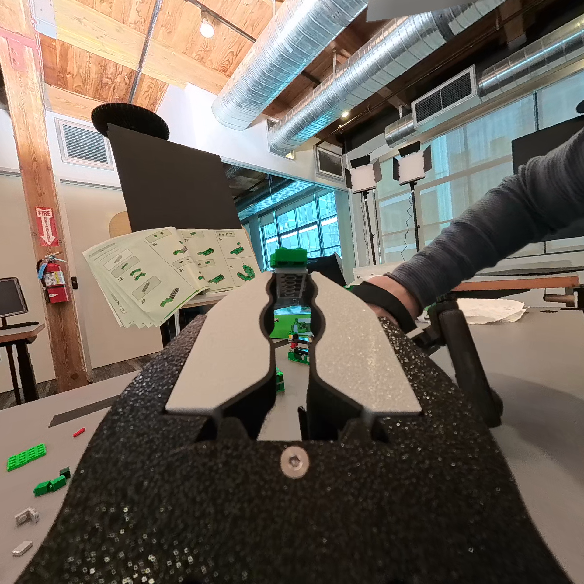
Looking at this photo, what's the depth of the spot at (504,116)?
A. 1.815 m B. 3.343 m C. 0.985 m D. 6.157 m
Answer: B.
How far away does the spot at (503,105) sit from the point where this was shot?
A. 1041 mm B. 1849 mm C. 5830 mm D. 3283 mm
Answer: D.
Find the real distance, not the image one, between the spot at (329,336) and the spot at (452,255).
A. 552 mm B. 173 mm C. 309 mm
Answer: C.
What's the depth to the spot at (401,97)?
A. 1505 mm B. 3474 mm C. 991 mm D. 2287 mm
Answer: B.
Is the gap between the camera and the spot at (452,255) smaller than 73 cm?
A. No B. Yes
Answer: B.
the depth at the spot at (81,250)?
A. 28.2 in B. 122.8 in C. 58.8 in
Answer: B.
